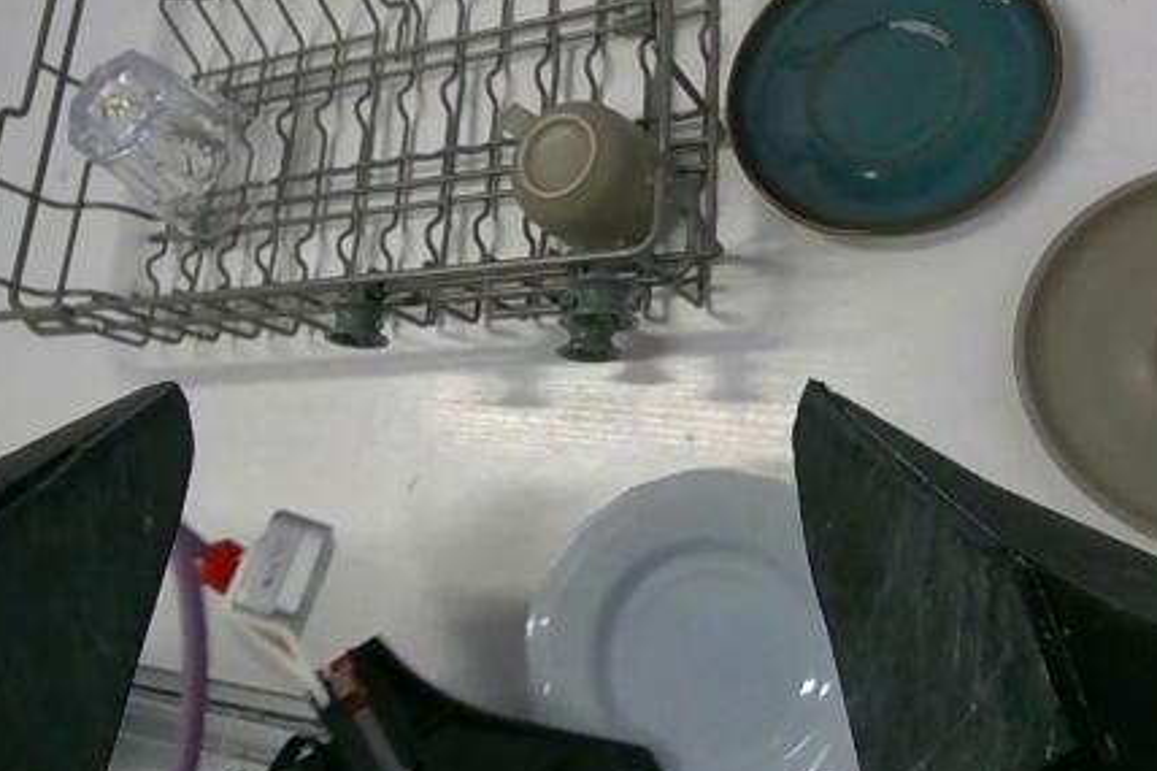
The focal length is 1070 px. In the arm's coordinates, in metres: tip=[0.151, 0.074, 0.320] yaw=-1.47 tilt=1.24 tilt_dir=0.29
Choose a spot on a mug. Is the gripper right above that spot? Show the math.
Mug: at (585, 169)
Spot straight below the gripper: (917, 556)
Offset right in the image ≈ -0.109 m
Offset up in the image ≈ 0.163 m
Image right, in the arm's axes = (cos(yaw), sin(yaw)) = (cos(-1.47), sin(-1.47)) = (0.101, -0.995)
Image up, in the arm's axes = (-sin(yaw), cos(yaw)) = (0.995, 0.101)
Move = offset right · image right + offset up · image up = -0.109 · (0.101, -0.995) + 0.163 · (0.995, 0.101) = (0.151, 0.125) m
New position = tip + move = (0.151, 0.074) + (0.151, 0.125) = (0.302, 0.199) m
Distance to move = √(0.151² + 0.125²) = 0.196 m
Lined up (within 0.02 m)? 0.196 ≥ 0.02, so no
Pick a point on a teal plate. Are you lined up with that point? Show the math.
Teal plate: at (896, 79)
Spot straight below the gripper: (917, 556)
Offset right in the image ≈ 0.013 m
Offset up in the image ≈ 0.203 m
Image right, in the arm's axes = (cos(yaw), sin(yaw)) = (cos(-1.47), sin(-1.47)) = (0.101, -0.995)
Image up, in the arm's axes = (-sin(yaw), cos(yaw)) = (0.995, 0.101)
Move = offset right · image right + offset up · image up = 0.013 · (0.101, -0.995) + 0.203 · (0.995, 0.101) = (0.203, 0.008) m
New position = tip + move = (0.151, 0.074) + (0.203, 0.008) = (0.354, 0.082) m
Distance to move = √(0.203² + 0.008²) = 0.203 m
Lined up (within 0.02 m)? 0.203 ≥ 0.02, so no
